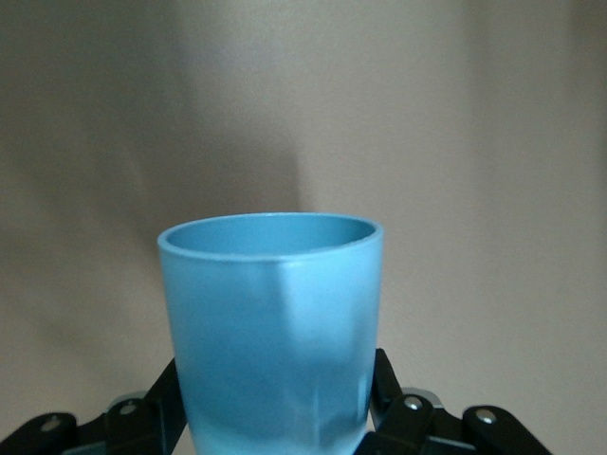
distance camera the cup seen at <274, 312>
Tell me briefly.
Roughly 96 mm.

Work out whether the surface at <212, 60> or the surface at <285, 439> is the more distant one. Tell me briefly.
Farther: the surface at <212, 60>

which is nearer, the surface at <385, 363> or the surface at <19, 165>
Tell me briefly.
The surface at <385, 363> sits closer.

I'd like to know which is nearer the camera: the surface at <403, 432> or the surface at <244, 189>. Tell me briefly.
The surface at <403, 432>.

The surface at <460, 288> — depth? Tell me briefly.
It's 226 mm away.

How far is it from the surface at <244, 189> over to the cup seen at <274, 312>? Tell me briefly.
roughly 109 mm

